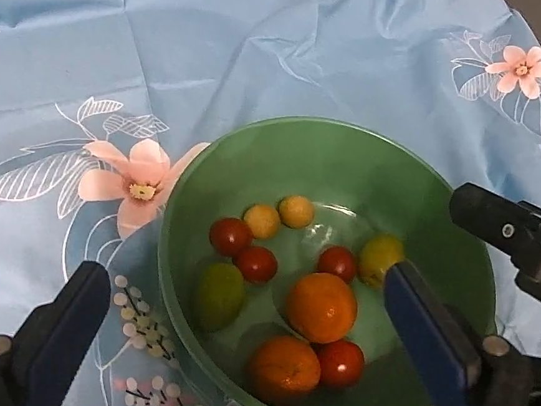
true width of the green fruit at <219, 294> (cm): 3.2
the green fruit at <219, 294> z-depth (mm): 215
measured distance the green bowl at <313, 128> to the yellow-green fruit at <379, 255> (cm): 10.0
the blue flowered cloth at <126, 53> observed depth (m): 0.386
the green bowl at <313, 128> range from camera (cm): 26.3
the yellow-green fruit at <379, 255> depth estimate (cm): 25.1
